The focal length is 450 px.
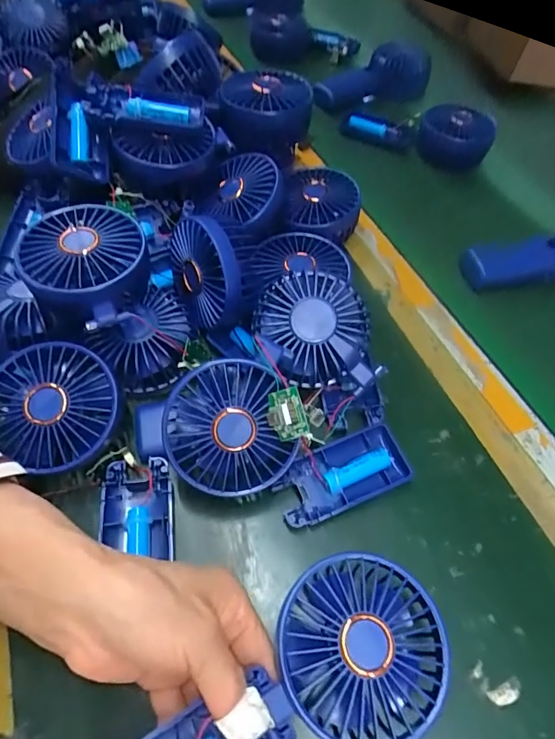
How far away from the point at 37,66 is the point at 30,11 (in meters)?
0.07

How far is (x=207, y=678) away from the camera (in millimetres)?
202

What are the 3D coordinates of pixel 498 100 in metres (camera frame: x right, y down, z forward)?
(0.336, -0.408, 0.678)

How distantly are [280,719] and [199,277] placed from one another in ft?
0.93

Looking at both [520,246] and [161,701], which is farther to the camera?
[520,246]

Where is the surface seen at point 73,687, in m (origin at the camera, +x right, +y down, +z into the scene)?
(-0.112, 0.175, 0.246)

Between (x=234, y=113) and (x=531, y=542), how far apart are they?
0.42 m

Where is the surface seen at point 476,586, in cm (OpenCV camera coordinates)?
(12.5, 13.6, 28.0)

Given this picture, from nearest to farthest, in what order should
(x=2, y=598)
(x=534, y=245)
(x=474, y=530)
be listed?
(x=2, y=598) → (x=474, y=530) → (x=534, y=245)

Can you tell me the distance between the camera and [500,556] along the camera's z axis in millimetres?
290

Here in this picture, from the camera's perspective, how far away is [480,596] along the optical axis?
27.7 cm

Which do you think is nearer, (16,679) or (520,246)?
(16,679)

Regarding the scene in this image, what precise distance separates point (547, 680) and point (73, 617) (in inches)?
10.20

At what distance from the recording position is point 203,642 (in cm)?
19.9

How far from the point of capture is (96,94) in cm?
37.9

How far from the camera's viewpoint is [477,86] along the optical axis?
2.198 feet

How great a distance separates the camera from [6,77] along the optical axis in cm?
55.0

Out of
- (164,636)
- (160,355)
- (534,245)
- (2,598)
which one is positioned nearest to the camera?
(164,636)

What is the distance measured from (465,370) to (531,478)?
3.76 inches

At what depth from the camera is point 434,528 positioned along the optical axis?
29.9 cm

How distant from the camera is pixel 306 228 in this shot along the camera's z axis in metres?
0.41

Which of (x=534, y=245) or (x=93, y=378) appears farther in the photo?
(x=534, y=245)

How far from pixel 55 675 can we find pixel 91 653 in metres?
0.07
